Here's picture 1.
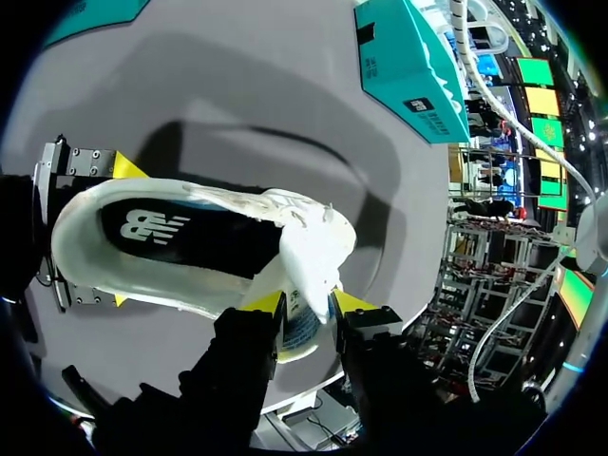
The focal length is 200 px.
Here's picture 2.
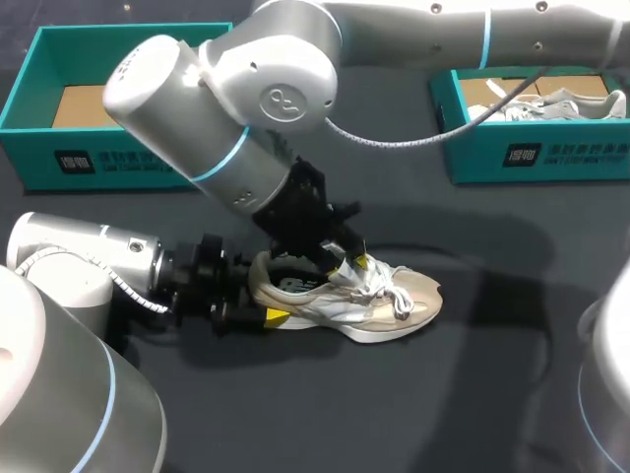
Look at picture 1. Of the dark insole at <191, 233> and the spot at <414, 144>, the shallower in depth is the dark insole at <191, 233>.
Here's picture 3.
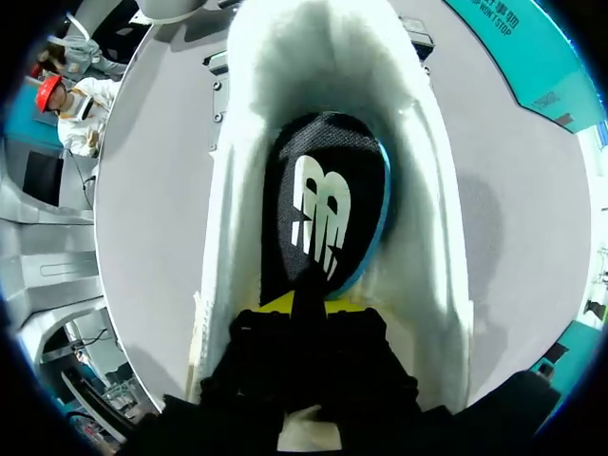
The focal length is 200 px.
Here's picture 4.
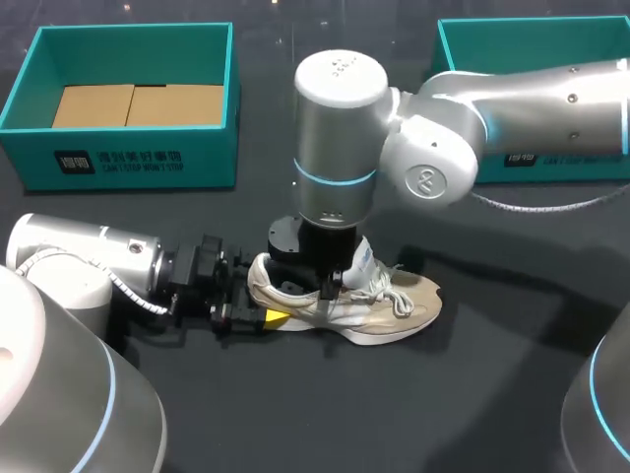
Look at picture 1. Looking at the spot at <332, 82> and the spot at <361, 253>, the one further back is the spot at <361, 253>.
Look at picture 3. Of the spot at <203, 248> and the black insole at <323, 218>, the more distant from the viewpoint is the spot at <203, 248>.
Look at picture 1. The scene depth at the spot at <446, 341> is 177.7cm.
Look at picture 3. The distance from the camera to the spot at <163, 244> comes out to 16.0cm.
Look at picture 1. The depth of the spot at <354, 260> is 33.5cm.
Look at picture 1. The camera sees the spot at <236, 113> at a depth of 19.2cm.
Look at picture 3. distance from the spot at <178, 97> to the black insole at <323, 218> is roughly 21.7cm
